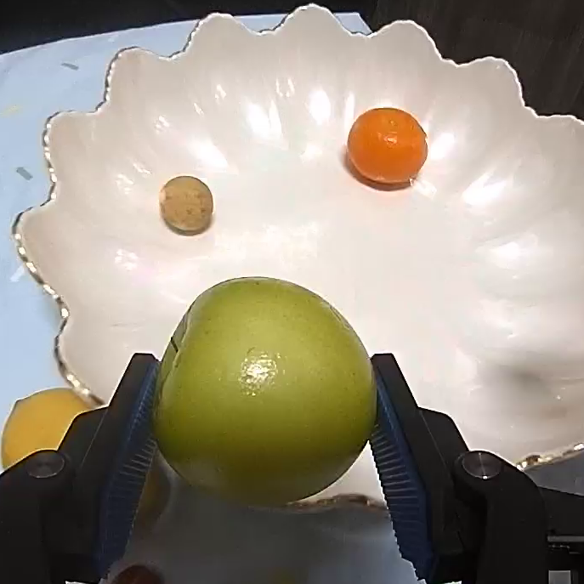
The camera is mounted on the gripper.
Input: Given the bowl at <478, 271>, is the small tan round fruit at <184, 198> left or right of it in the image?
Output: Left.
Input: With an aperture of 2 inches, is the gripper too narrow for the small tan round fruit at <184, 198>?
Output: No.
